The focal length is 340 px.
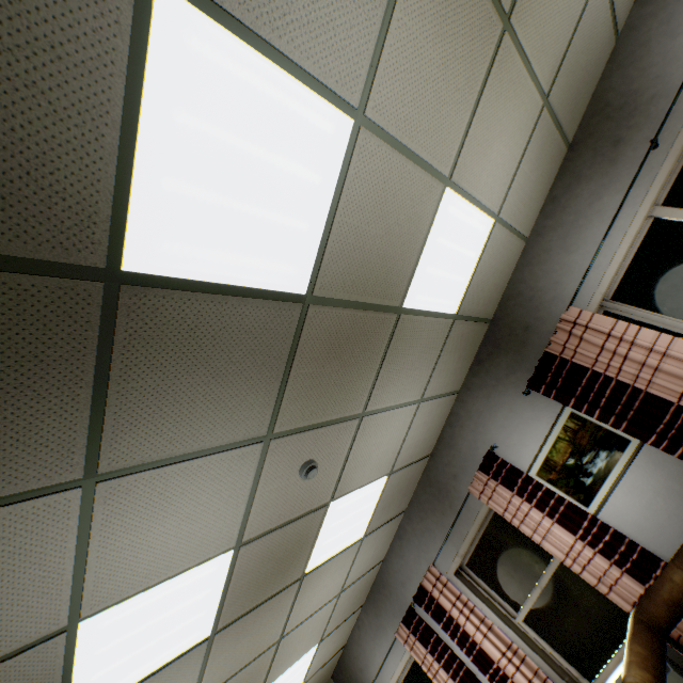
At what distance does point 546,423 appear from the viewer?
3826mm

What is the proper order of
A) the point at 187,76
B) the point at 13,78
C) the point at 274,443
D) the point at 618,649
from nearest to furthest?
1. the point at 13,78
2. the point at 187,76
3. the point at 274,443
4. the point at 618,649

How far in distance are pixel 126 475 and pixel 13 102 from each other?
1571 mm

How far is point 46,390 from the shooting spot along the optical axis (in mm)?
1343

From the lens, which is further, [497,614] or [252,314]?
[497,614]

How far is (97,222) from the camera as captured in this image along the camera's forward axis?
1235 millimetres

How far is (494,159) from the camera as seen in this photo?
9.20ft

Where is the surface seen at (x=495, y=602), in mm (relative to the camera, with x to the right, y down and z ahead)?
(1939, 3280, 4293)

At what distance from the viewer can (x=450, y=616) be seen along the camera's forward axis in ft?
14.5

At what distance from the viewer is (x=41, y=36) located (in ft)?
3.20

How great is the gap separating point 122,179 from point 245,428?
148cm

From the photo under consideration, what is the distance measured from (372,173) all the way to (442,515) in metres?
4.48

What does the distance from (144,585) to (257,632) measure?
1.97 meters

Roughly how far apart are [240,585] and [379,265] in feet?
9.38

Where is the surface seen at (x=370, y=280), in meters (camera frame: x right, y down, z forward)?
(0.20, -0.43, 2.38)

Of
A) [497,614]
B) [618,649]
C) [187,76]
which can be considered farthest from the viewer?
[497,614]

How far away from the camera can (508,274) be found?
400cm

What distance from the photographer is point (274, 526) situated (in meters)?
2.86

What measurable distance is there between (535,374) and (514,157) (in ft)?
7.28

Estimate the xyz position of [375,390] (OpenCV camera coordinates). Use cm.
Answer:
(30, 43, 304)

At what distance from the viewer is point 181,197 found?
1385 millimetres

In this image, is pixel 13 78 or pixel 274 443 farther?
pixel 274 443

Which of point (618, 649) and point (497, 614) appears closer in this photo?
point (618, 649)
